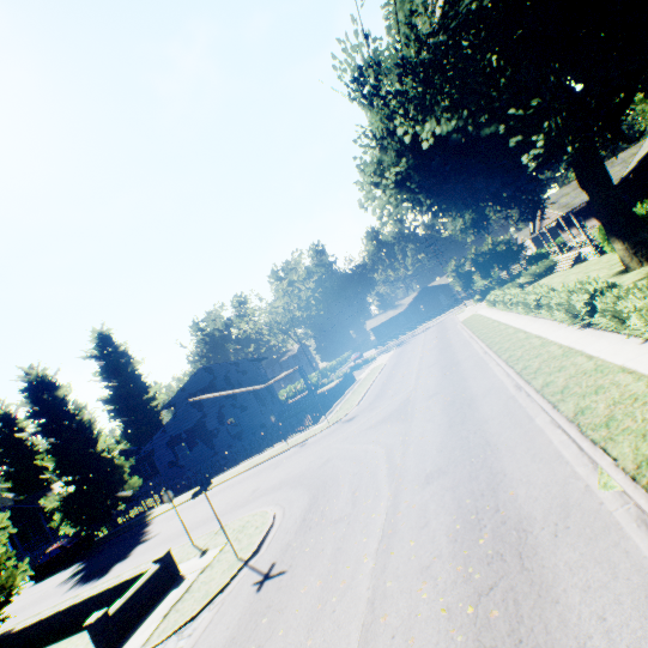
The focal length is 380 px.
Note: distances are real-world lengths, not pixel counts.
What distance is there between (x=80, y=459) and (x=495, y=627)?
36.7 m

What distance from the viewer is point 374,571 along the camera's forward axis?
7.13 metres

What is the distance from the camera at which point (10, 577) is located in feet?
50.8

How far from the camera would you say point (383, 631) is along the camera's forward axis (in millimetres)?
5633

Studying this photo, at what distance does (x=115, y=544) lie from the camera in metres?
25.6

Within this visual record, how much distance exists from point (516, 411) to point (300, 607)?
7256 mm

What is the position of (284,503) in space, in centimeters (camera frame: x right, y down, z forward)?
(-141, 651, 1400)

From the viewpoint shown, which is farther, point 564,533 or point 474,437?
point 474,437

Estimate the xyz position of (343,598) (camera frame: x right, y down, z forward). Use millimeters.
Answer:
(350, 4884, 6898)

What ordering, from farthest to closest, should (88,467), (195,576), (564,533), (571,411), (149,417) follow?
(149,417) > (88,467) > (195,576) > (571,411) > (564,533)

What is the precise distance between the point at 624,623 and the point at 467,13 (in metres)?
16.0

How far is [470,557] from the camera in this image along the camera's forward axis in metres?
6.11

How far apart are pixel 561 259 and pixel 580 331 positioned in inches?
1164

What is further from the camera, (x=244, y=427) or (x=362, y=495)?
(x=244, y=427)

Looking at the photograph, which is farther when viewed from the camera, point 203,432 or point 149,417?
point 149,417

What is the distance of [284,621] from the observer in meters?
7.21

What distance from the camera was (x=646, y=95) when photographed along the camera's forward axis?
13.0 metres

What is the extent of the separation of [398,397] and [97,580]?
677 inches

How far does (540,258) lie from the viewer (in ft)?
165

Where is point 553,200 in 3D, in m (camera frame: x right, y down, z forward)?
(20.74, -11.08, 34.01)

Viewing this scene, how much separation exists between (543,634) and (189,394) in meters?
45.5

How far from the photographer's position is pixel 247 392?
118ft

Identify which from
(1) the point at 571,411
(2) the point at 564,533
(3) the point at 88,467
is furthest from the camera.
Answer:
(3) the point at 88,467
